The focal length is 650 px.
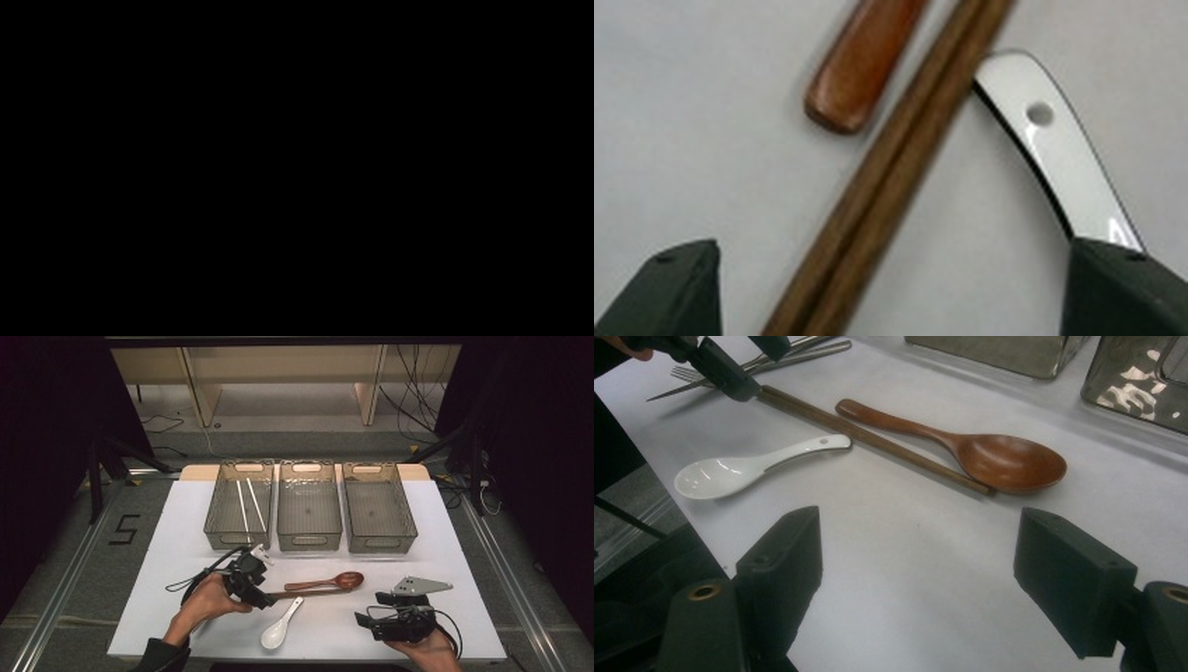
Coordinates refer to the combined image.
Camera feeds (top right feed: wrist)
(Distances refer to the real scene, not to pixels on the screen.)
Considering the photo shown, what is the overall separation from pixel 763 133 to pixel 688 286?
75 mm

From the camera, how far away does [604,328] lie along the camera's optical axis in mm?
70

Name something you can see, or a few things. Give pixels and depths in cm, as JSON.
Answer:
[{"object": "white ceramic spoon", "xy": [1060, 166], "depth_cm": 15.1}]

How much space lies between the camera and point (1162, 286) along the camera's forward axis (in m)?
0.084

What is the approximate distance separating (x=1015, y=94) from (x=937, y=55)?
0.81 inches

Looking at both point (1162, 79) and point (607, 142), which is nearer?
point (607, 142)

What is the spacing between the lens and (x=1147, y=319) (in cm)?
8.1

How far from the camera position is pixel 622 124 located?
0.147m

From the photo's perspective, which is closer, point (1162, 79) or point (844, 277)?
point (844, 277)

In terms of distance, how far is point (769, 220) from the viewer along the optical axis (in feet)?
0.482

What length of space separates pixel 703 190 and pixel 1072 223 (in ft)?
0.273

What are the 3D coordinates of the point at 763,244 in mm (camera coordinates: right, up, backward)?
(-29, -17, -145)

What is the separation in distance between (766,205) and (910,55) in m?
0.051

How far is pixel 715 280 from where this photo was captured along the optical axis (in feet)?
0.300

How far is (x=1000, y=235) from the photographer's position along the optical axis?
0.512 ft

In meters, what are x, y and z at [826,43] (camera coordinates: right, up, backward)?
(-0.016, 0.030, -0.161)

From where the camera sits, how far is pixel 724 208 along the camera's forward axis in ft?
0.479
